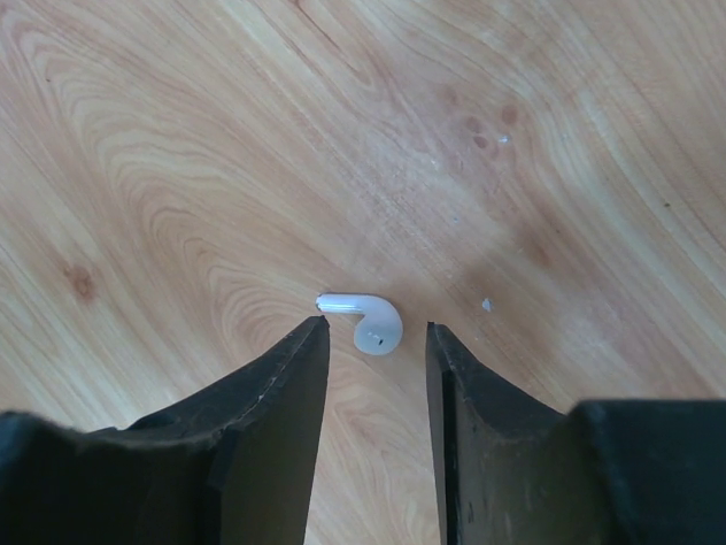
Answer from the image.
1. Need depth of the surface at (461,425) from the camera.
About 79 millimeters.
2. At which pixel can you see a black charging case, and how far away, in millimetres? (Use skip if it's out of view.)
skip
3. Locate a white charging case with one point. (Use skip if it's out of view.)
skip
4. Is the table at (625,170) less than 59 millimeters from the camera? (Use skip if it's out of view.)
No.
5. Estimate the distance from the camera to the whitish earbud. (Use skip if it's out of view.)
About 169 millimeters.
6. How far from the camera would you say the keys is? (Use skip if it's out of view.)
skip
